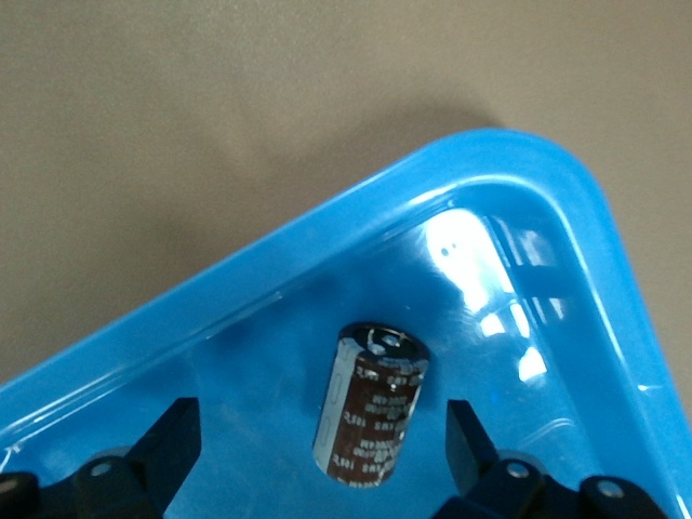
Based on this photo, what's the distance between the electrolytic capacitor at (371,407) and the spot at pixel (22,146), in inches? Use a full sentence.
The direct distance between the electrolytic capacitor at (371,407) and the spot at pixel (22,146) works out to 5.3 in.
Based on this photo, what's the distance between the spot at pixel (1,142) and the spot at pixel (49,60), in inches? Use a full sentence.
The direct distance between the spot at pixel (1,142) and the spot at pixel (49,60) works out to 1.2 in.
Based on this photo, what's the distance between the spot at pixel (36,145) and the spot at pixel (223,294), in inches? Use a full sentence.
The direct distance between the spot at pixel (36,145) and the spot at pixel (223,294) works out to 3.2 in.
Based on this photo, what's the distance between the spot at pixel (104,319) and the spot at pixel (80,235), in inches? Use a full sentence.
The direct distance between the spot at pixel (104,319) and the spot at pixel (80,235) works out to 1.2 in.
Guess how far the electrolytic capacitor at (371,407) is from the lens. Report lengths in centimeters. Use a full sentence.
The electrolytic capacitor at (371,407) appears at a camera distance of 12.5 cm.
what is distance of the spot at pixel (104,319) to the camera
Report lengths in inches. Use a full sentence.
The estimated depth of the spot at pixel (104,319) from the camera is 5.8 in.
